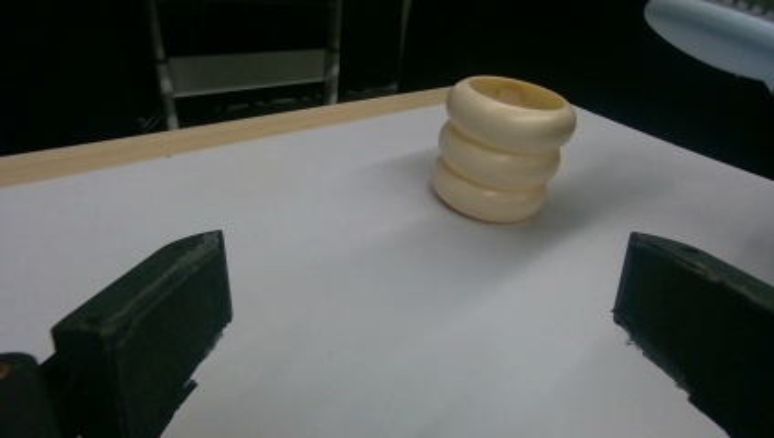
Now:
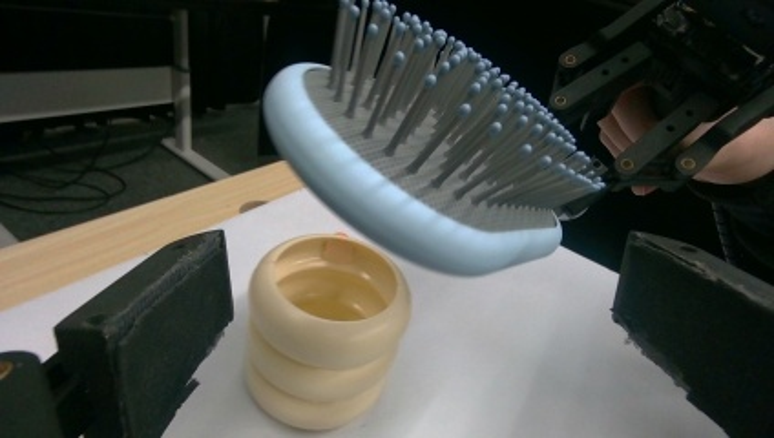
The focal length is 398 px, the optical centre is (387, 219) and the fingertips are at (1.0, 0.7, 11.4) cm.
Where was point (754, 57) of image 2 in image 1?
out of view
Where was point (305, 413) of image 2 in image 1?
[465, 192]
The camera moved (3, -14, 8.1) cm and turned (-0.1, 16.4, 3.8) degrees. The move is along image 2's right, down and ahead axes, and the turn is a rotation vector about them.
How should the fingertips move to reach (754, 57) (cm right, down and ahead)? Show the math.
Match in image 1: out of view, so can't triangulate
Depth ≈ 15.8 cm
Right of the camera = (x − centre x) × depth / focal length = (754 − 387) × 15.8 / 398 = 14.6 cm
Down from the camera = (y − centre y) × depth / focal length = (57 − 219) × 15.8 / 398 = -6.4 cm
From the fingertips = (right, down, depth) − fingertips = (14.6, -6.4, 15.8) − (1.0, 0.7, 11.4) = (13.6, -7.1, 4.4) cm
Between the fingers? no
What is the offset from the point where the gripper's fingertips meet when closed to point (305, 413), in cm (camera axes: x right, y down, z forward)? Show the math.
Match in image 1: (465, 192)
Lens distortion: small
With the camera's turn undone = (465, 192) rotated by (0.1, -16.4, -3.8) degrees = (348, 190)
Parallax in y = 190 − 413 = -223 px
Pixels from centre = 190 − 219 = -29 px
Depth = (focal length × move down − pixels from centre × move ahead) / parallax = (398 × (-14) − (-29) × 8.1) / (-223) = (-5572 − (-234.9)) / (-223) = -5337.1 / (-223) = 23.9 cm
Right of the camera ≈ -4.9 cm
Down from the camera ≈ 11.8 cm
From the fingertips = (right, down, depth) − fingertips = (-4.9, 11.8, 23.9) − (1.0, 0.7, 11.4) = (-5.9, 11.1, 12.5) cm
Between the fingers? no
